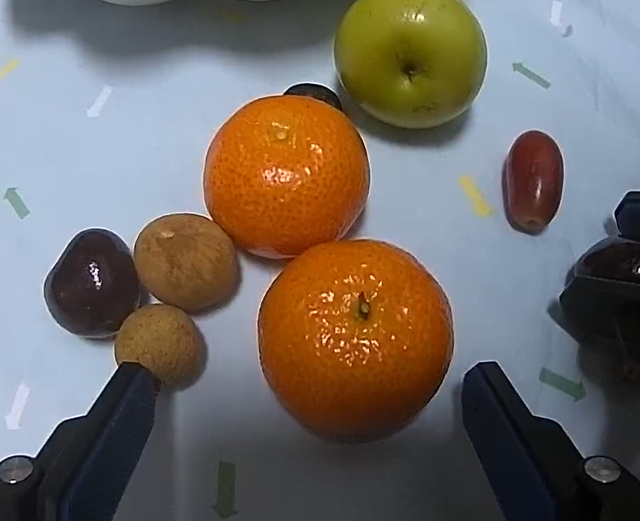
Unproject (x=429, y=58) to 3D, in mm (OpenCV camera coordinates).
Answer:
(32, -57, 134)

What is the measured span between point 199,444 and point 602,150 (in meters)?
0.164

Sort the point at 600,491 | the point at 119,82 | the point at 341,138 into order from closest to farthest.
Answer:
the point at 600,491
the point at 341,138
the point at 119,82

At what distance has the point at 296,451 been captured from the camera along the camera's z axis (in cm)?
12.6

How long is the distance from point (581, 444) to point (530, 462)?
0.210ft

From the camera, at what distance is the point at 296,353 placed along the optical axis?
0.106m

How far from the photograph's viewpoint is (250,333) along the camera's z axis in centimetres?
13.9

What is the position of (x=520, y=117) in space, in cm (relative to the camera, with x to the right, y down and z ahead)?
(7.2, -5.0, 16.5)

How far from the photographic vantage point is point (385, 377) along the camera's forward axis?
104 millimetres

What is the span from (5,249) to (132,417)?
0.090m

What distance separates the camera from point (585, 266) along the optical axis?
0.439ft

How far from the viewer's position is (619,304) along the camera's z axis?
0.112 meters

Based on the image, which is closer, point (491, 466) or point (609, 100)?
point (491, 466)

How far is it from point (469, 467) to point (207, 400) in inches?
2.85

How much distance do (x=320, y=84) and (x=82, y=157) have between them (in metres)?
0.086

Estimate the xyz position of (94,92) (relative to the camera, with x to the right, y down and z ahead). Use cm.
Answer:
(-8.5, -6.3, 17.0)

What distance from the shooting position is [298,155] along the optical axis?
0.406ft

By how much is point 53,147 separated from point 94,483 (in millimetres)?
129

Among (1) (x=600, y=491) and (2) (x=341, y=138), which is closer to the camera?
(1) (x=600, y=491)

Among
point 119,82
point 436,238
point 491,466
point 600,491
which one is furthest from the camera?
point 119,82

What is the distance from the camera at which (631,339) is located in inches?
4.13

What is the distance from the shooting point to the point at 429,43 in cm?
13.2

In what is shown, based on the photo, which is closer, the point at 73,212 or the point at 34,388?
the point at 34,388
